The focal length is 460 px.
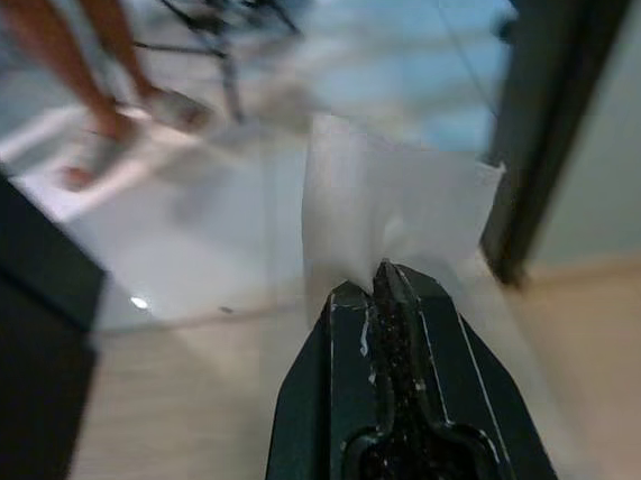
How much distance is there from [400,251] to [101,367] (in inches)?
35.86

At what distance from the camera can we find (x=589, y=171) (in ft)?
1.981

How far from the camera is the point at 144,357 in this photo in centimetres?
87.0

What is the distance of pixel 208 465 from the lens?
2.549ft

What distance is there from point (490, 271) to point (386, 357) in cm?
84.1

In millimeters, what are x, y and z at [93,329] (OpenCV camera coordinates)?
(-449, 178, 917)

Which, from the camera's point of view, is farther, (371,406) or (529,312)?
(529,312)

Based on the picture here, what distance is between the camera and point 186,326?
2.920ft

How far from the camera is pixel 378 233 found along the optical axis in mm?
103

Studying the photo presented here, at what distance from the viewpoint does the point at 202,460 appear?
2.563 feet

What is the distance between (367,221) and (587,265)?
833 millimetres

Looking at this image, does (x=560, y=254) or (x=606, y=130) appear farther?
(x=560, y=254)

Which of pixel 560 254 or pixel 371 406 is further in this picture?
pixel 560 254

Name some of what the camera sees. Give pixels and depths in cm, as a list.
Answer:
- crumpled white tissue [393,202]: 10.5 cm

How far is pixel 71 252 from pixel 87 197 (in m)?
0.329

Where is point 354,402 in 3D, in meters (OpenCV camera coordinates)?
(0.005, 0.022, 0.063)

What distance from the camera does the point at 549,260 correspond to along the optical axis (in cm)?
77.8

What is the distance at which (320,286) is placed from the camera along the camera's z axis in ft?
0.337
